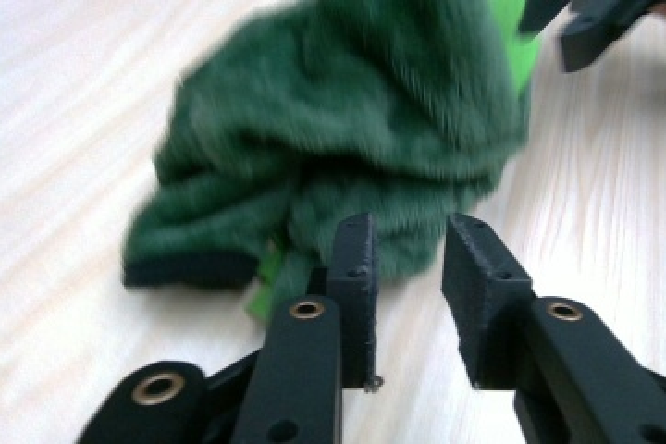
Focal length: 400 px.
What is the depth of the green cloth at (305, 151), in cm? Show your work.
True size ~ 13.9 cm
Edges: (158, 151), (513, 151)
Size in the image = 513 - 158 = 355 px
Distance from the camera = focal length * true size / size in the image = 400 * 13.9 / 355 = 15.7 cm
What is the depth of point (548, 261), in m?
0.19
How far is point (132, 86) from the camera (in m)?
0.23
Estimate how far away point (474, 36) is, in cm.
13.2
